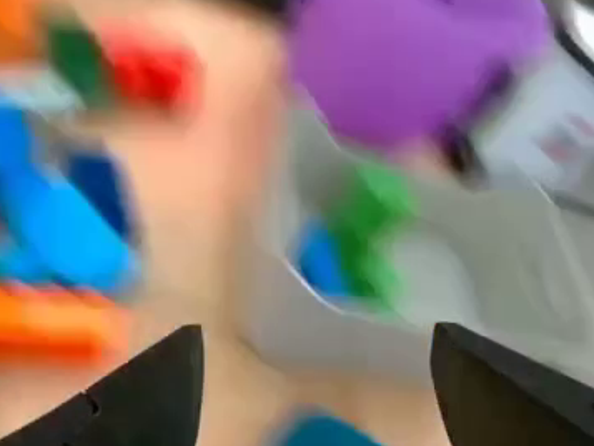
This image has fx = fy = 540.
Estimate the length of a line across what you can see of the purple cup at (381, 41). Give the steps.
Physical size ≈ 16.8 cm
Endpoints: (292, 24), (522, 69)
Size in the image = √((522 - 292)² + (69 - 24)²) = 234 px
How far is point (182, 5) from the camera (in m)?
0.456
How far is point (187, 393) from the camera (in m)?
0.087
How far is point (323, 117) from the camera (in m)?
0.412
